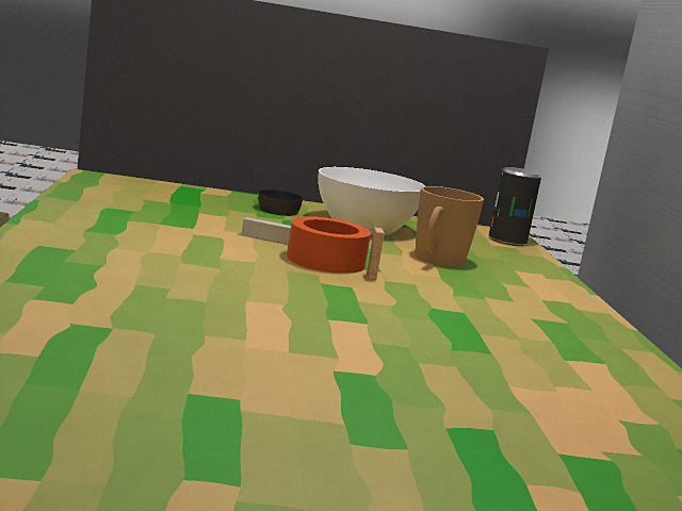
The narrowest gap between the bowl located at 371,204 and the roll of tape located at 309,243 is 4.5 inches.
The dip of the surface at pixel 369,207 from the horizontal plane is 70°.
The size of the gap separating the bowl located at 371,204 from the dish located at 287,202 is 1.3 inches.
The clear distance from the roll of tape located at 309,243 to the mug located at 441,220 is 3.3 inches.
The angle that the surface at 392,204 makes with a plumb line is 15°.
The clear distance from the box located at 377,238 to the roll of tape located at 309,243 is 0.4 inches.
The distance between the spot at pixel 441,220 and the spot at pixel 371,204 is 5.4 inches.
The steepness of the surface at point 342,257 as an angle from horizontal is 90°.
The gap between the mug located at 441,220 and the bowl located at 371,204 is 1.7 inches.
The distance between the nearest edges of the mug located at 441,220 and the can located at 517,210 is 6.6 inches.
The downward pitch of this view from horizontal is 14°.
